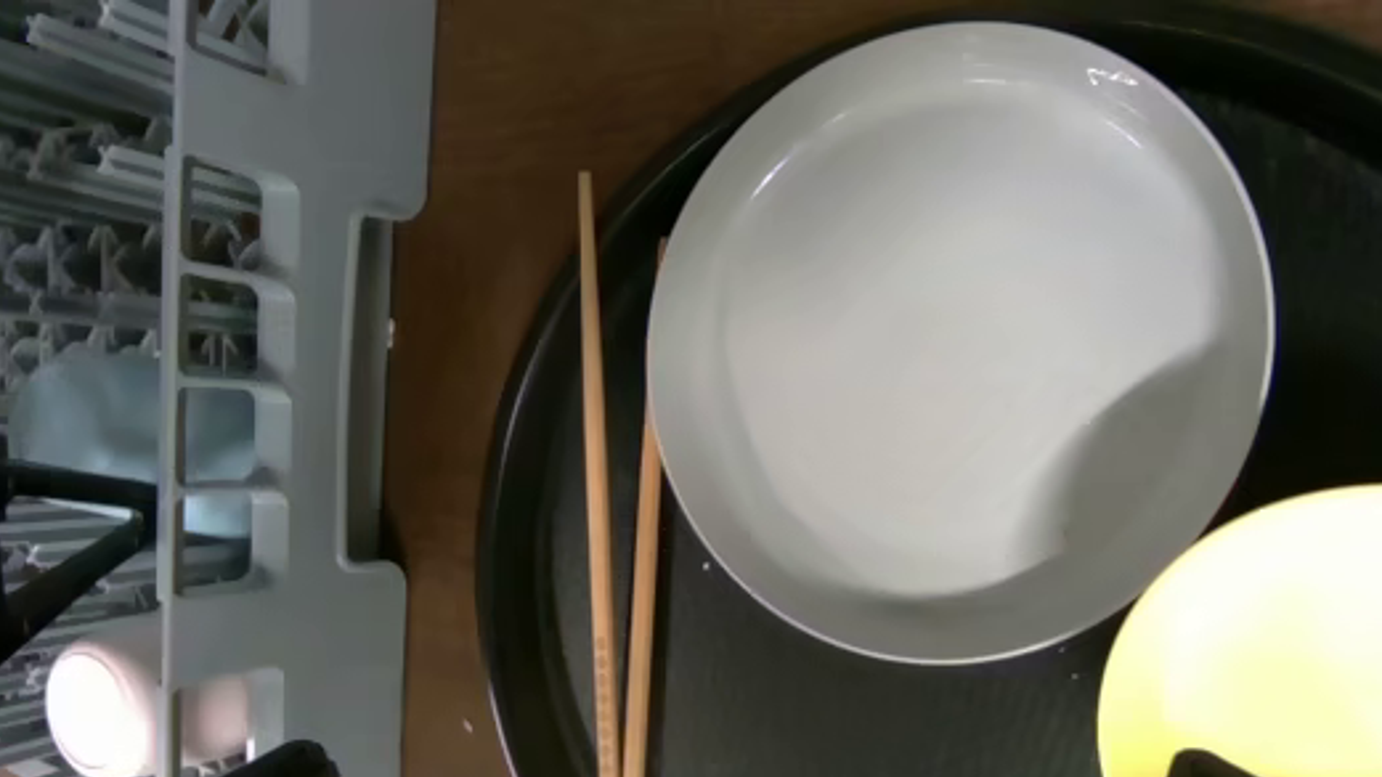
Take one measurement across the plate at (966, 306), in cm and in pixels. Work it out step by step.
Physical span ≈ 18.5 cm
Opposite edges: (651, 343), (1271, 343)
Apparent span = 1271 − 651 = 620 px
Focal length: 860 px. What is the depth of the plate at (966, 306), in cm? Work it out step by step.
Distance from the camera = focal length × physical span ÷ apparent span = 860 × 18.5 ÷ 620 = 25.7 cm
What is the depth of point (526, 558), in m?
0.347
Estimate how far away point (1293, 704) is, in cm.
22.9
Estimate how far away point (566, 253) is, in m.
0.344
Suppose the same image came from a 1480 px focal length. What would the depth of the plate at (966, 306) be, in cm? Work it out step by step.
Distance from the camera = focal length × physical span ÷ apparent span = 1480 × 18.5 ÷ 620 = 44.2 cm
